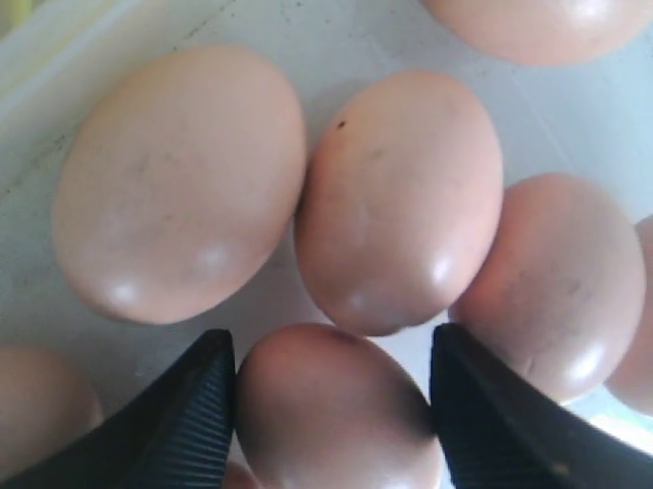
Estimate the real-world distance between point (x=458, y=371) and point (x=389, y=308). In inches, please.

About 0.7 in

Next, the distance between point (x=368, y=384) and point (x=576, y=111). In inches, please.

About 4.4 in

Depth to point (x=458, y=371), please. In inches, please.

About 3.8 in

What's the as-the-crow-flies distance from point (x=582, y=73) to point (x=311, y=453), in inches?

About 5.3 in

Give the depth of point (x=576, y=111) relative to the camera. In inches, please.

About 6.2 in

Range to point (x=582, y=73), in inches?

About 6.1 in

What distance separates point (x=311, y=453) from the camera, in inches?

About 3.8 in

